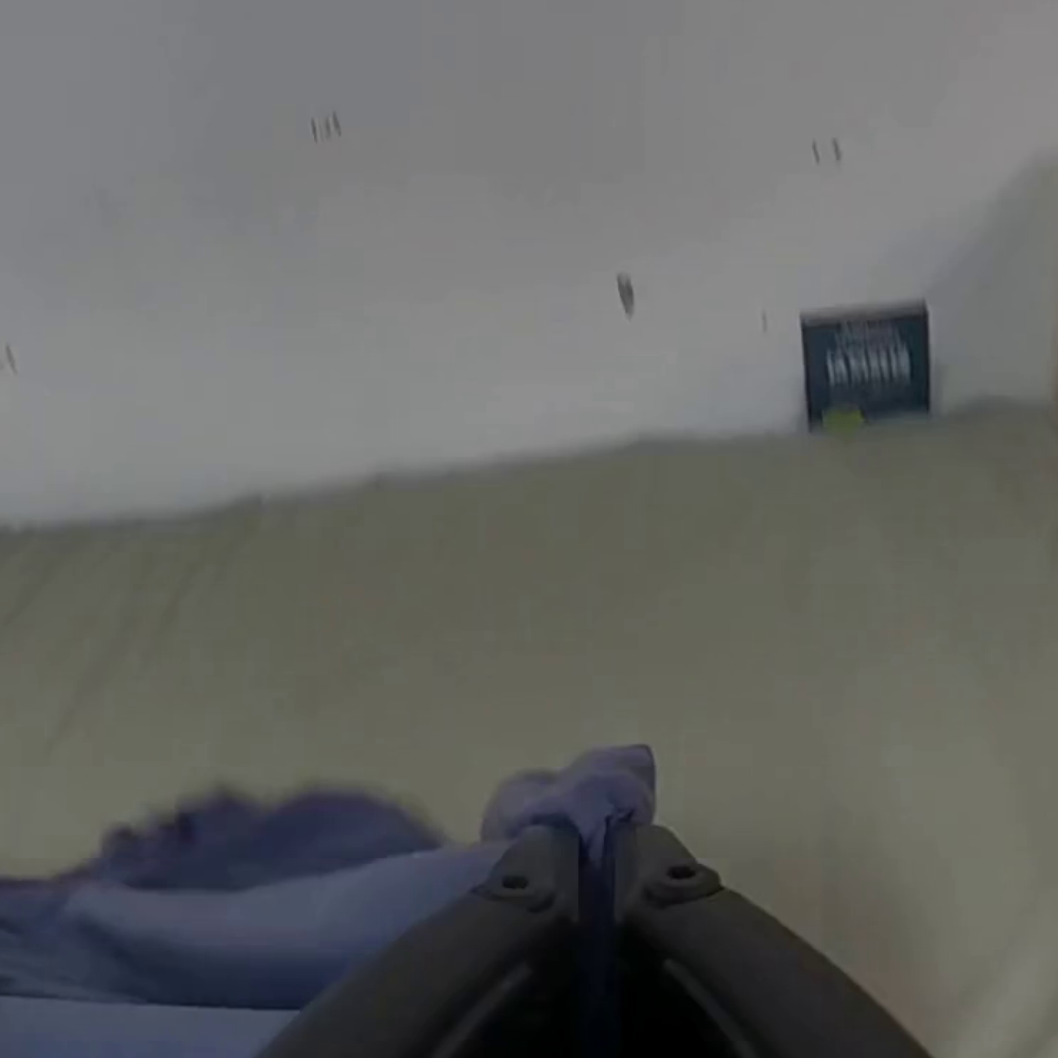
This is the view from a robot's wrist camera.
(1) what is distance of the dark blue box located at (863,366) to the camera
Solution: 41.6 inches
